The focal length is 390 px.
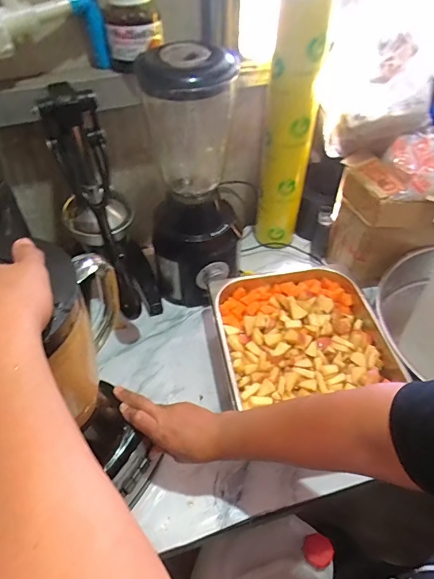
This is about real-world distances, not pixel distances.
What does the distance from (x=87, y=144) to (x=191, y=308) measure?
345mm

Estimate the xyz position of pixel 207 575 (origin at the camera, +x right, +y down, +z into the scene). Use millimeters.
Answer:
(-20, 611, 806)

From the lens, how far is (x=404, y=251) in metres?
0.718

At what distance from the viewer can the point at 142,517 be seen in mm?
529

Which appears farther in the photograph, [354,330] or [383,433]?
[354,330]

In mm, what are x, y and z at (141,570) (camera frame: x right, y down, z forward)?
(-33, 125, 166)

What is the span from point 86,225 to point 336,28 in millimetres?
586

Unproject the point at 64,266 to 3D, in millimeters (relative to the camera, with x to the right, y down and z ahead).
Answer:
(-124, -19, 318)

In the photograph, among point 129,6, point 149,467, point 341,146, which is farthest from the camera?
point 341,146

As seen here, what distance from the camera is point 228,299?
70.9 cm

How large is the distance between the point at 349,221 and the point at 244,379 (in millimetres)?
367

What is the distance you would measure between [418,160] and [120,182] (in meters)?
0.561

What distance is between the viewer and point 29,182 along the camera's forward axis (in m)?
0.766

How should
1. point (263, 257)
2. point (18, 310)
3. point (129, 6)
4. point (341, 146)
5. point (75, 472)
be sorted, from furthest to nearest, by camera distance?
point (263, 257), point (341, 146), point (129, 6), point (18, 310), point (75, 472)

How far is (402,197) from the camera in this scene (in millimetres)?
652

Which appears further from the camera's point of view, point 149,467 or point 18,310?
point 149,467

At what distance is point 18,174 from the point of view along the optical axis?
0.749 metres

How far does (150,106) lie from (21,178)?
350mm

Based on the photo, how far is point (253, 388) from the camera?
0.598 meters

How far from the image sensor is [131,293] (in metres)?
0.661

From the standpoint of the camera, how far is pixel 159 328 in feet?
2.472

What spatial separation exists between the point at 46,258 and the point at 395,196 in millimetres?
557

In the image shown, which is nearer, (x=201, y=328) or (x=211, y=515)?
(x=211, y=515)
